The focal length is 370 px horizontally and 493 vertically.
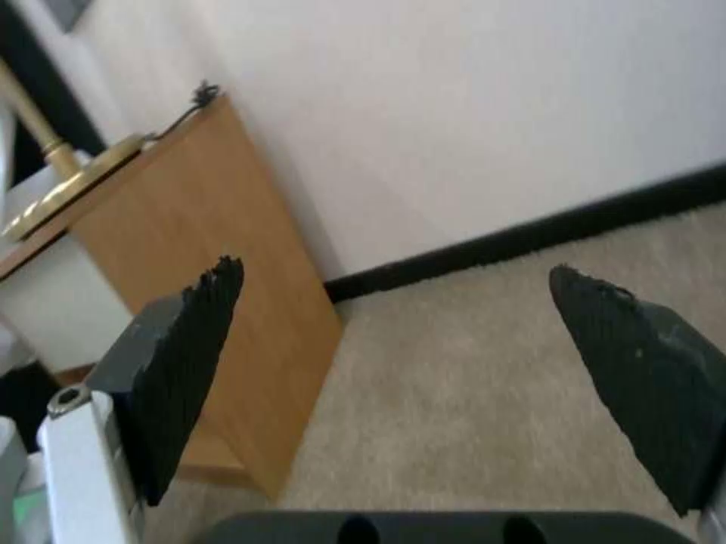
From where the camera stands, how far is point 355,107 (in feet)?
2.167

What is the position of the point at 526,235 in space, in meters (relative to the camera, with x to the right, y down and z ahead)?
(0.295, -0.050, 0.665)

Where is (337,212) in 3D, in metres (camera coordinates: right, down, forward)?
(-0.057, -0.096, 0.793)

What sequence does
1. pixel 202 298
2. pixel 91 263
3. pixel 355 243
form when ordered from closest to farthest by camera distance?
pixel 202 298 < pixel 91 263 < pixel 355 243

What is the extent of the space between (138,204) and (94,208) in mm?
55

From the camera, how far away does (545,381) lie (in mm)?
503

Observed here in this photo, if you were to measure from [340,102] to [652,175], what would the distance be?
0.507m

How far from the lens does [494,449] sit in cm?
47.8

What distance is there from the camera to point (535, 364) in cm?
52.8

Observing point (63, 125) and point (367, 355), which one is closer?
point (367, 355)

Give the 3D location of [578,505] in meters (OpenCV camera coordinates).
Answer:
(0.232, 0.190, 0.394)

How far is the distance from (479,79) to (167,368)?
1.913 feet

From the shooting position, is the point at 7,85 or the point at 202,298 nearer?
the point at 202,298

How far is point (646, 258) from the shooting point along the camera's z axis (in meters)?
0.542

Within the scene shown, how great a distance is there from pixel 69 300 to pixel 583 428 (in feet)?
2.250

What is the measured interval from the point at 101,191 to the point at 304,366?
0.394m

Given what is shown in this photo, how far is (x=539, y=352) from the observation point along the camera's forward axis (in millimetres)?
536

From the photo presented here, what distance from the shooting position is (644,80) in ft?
1.625

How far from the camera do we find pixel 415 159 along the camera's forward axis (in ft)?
2.196

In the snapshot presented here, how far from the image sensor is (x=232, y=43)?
2.247ft

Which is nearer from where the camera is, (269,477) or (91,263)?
(91,263)

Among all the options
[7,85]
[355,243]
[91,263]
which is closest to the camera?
[91,263]

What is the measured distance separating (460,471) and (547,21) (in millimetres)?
473
